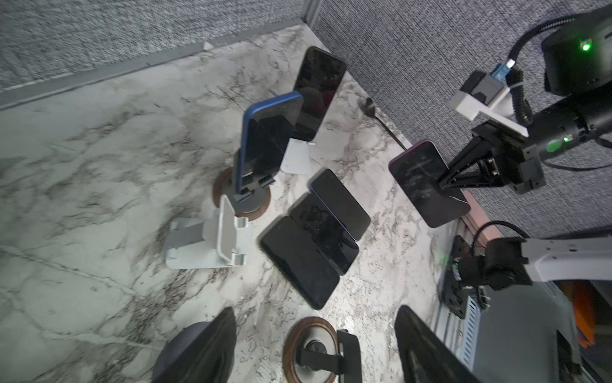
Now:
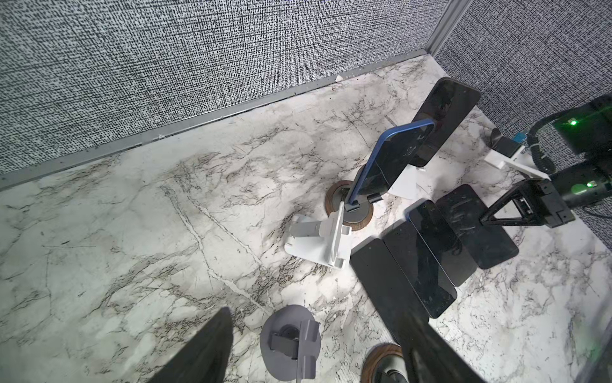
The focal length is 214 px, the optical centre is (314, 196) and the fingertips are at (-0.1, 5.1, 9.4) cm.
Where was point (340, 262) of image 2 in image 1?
[241, 258]
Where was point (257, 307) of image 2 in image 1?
[140, 348]
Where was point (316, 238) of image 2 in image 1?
[204, 242]
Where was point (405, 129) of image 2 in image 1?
[269, 104]
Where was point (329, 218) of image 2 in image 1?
[214, 216]
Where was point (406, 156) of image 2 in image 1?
[284, 132]
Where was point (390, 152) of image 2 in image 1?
[262, 130]
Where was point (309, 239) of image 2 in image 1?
[195, 246]
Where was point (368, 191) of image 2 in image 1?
[259, 175]
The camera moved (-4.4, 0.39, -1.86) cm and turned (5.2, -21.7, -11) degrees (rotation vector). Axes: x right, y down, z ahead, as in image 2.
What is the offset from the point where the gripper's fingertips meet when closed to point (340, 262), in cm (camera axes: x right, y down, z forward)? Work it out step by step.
Same point in image 1: (241, 258)
Lens distortion: small
Corrected for the turn = (241, 258) rotated by (-5.2, 21.7, 11) degrees = (312, 268)
Disparity in x = 312 - 340 = -28 px
Pixels from centre = 312 - 314 = -2 px
Depth = (focal length * move right - pixels from centre * move ahead) / disparity = (214 * (-4.4) - (-2) * (-1.86)) / (-28) = (-941.6 - 3.72) / (-28) = -945.32 / (-28) = 33.8 cm
Right of the camera: about 4.1 cm
Down from the camera: about 9.7 cm
Offset = (right, down, depth) - fingertips = (4.1, 9.7, 33.8) - (-0.1, 5.1, 9.4) = (4.2, 4.6, 24.4) cm
Is that point where the fingertips would close? no
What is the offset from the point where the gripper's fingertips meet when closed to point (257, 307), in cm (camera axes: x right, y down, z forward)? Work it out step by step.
Same point in image 1: (140, 348)
Lens distortion: small
Corrected for the turn = (140, 348) rotated by (-5.2, 21.7, 11) degrees = (220, 318)
Disparity in x = 220 - 257 = -37 px
Pixels from centre = 220 - 314 = -94 px
Depth = (focal length * move right - pixels from centre * move ahead) / disparity = (214 * (-4.4) - (-94) * (-1.86)) / (-37) = (-941.6 - 174.84) / (-37) = -1116.44 / (-37) = 30.2 cm
Right of the camera: about -8.2 cm
Down from the camera: about 14.7 cm
Offset = (right, down, depth) - fingertips = (-8.2, 14.7, 30.2) - (-0.1, 5.1, 9.4) = (-8.1, 9.6, 20.8) cm
Is that point where the fingertips would close? no
